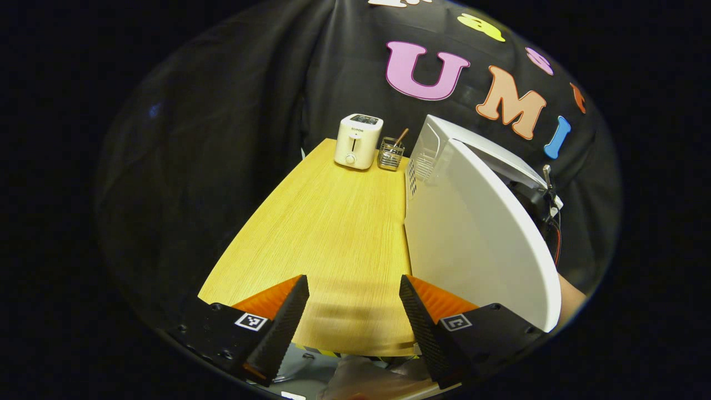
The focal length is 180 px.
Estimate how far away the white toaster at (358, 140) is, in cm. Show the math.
True span: about 12.2 cm
Opposite edges: (337, 135), (376, 146)
Span in the image = sqrt((376 - 337)^2 + (146 - 135)^2) = 41 px
Depth = focal length * true span / span in the image = 180 * 12.2 / 41 = 53.6 cm
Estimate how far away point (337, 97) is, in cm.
61.9
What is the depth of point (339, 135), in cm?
50.2
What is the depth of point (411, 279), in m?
0.127
